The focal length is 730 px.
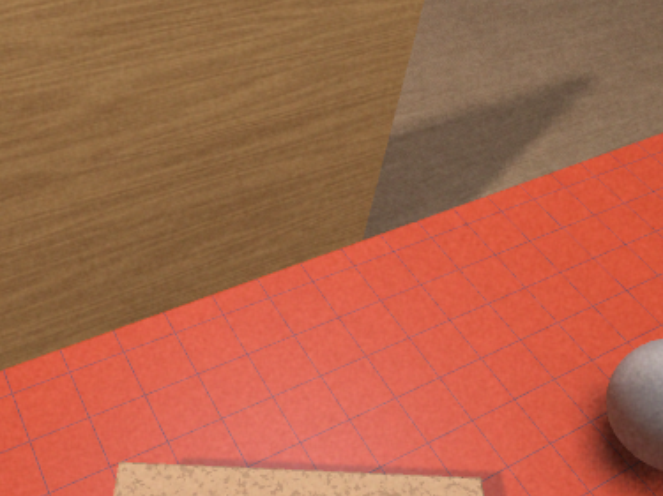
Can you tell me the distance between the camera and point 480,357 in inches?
10.37

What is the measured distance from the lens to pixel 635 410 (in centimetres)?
22.4

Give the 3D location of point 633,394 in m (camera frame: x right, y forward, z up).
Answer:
(0.092, 0.225, -0.045)

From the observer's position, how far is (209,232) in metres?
0.71

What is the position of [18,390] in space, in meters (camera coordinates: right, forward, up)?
(-0.101, 0.228, -0.046)

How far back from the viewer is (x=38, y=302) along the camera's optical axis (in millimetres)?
653

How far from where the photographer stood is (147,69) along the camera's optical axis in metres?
0.54

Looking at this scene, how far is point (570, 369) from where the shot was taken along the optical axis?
0.27 meters

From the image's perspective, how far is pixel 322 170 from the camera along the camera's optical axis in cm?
74.1

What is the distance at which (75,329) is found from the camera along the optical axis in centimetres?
70.6

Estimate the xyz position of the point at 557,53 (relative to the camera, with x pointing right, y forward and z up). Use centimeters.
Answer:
(47.4, 159.2, 40.8)

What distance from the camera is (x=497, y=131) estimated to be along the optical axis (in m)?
1.38
